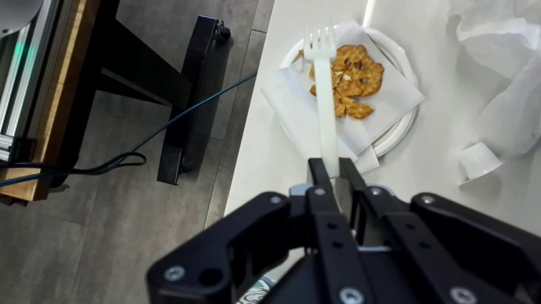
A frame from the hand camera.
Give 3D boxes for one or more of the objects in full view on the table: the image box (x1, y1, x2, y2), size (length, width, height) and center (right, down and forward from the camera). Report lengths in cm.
- small white paper cup: [459, 142, 503, 182], [3.1, 2.8, 2.6], [21.0, 0.9, 31.6] cm

